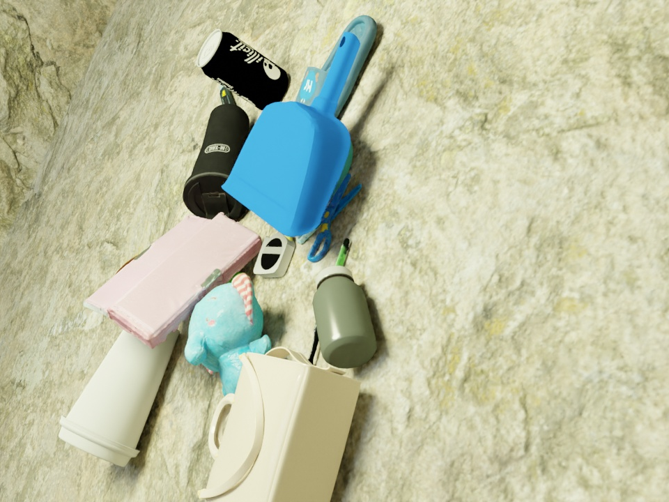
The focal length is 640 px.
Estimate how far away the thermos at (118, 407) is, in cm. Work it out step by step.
Opposite edges: (132, 334), (92, 455)
Physical size across the view: about 20.1 cm
Size in pixels = sqrt((132 - 92)^2 + (455 - 334)^2) = 127 px
Depth = focal length * physical size / size in pixels = 640 * 20.1 / 127 = 101.3 cm
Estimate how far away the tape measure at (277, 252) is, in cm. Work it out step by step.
Opposite edges: (280, 232), (264, 277)
Physical size across the view: about 6.7 cm
Size in pixels = sqrt((280 - 264)^2 + (277 - 232)^2) = 48 px
Depth = focal length * physical size / size in pixels = 640 * 6.7 / 48 = 89.3 cm
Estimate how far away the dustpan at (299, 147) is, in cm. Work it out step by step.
Opposite edges: (356, 36), (261, 219)
Physical size across the view: about 27.1 cm
Size in pixels = sqrt((356 - 261)^2 + (219 - 36)^2) = 206 px
Depth = focal length * physical size / size in pixels = 640 * 27.1 / 206 = 84.2 cm
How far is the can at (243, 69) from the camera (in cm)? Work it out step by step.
Opposite edges: (203, 44), (283, 97)
Physical size across the view: about 16.5 cm
Size in pixels = sqrt((283 - 203)^2 + (97 - 44)^2) = 96 px
Depth = focal length * physical size / size in pixels = 640 * 16.5 / 96 = 110.0 cm
